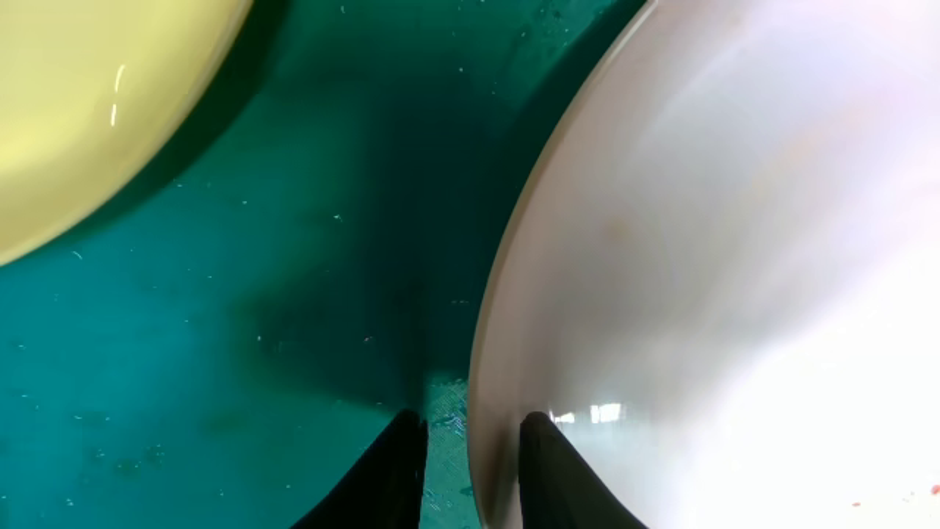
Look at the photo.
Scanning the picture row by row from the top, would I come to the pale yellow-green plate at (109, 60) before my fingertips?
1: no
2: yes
2
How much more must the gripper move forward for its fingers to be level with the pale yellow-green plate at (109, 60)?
0.014 m
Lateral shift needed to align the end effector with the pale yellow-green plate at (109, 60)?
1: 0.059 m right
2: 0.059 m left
2
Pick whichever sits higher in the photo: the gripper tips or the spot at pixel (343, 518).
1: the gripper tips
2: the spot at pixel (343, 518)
1
